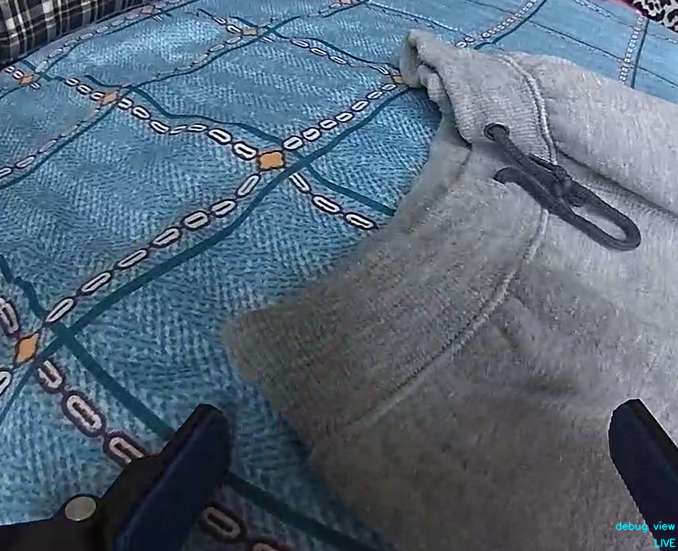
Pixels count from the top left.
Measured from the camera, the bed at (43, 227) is 169 mm away.
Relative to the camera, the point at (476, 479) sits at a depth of 105 mm.
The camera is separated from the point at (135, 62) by 280 mm.
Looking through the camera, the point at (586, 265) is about 174 mm away.
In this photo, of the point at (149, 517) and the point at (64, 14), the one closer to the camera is the point at (149, 517).
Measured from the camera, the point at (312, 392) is 116 mm away.
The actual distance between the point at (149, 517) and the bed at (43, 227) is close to 146 mm.
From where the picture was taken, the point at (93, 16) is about 346 mm away.
